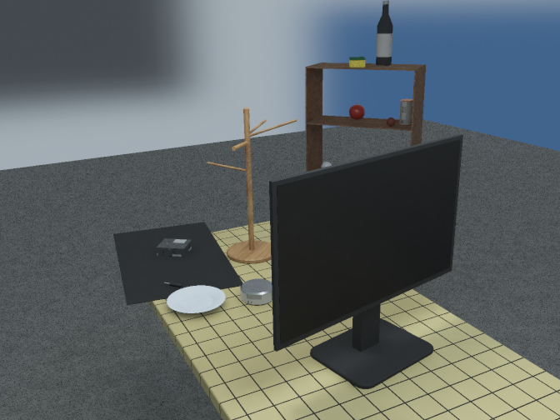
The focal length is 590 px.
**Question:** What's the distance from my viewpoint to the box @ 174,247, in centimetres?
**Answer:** About 170.1 centimetres

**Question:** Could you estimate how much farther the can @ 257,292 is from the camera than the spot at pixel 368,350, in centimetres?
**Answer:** About 20.1 centimetres

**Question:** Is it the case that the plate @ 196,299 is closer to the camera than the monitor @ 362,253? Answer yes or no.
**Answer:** No

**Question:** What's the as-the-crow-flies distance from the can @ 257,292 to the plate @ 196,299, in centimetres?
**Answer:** About 15.7 centimetres

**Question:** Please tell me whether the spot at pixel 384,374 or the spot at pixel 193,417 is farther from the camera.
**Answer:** The spot at pixel 193,417

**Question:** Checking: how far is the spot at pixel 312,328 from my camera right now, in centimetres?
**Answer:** About 107.9 centimetres

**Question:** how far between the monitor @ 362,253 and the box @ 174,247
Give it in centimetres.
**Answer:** About 74.7 centimetres

